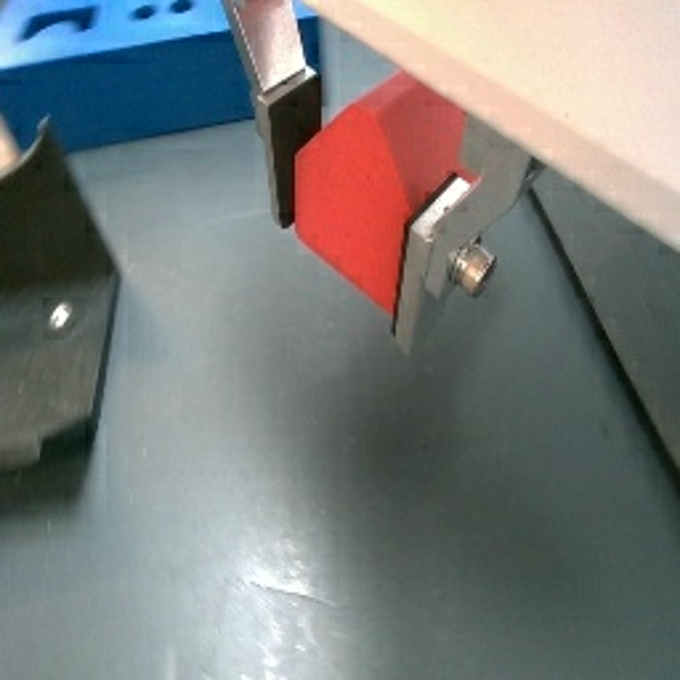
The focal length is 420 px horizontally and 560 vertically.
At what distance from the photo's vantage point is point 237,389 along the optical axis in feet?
0.67

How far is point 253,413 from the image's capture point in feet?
0.65

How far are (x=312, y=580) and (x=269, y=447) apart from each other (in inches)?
1.89

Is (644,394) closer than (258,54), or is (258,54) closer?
(258,54)

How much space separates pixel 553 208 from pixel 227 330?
0.625 feet

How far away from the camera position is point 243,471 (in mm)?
184

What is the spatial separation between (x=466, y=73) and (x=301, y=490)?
0.14 meters

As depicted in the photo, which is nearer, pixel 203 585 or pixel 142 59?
pixel 203 585

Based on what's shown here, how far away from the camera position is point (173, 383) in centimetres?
20.7

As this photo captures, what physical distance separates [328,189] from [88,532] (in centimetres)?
14.7

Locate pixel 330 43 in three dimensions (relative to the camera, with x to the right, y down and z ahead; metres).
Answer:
(-0.001, -0.195, 0.360)

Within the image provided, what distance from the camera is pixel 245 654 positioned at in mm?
152

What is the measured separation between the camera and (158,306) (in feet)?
0.76

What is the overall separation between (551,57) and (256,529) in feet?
0.52

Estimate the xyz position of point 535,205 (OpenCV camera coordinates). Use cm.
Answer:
(12.5, -6.2, 25.3)

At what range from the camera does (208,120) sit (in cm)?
30.7

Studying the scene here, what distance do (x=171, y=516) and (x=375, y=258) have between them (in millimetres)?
120

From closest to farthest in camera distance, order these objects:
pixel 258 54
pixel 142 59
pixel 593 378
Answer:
pixel 258 54 → pixel 593 378 → pixel 142 59

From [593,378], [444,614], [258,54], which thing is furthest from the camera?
[593,378]

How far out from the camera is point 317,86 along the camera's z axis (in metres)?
0.14

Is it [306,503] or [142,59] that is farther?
[142,59]

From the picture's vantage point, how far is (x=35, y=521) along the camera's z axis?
17.8 centimetres

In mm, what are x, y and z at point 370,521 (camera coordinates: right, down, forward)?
(16, 57, 171)
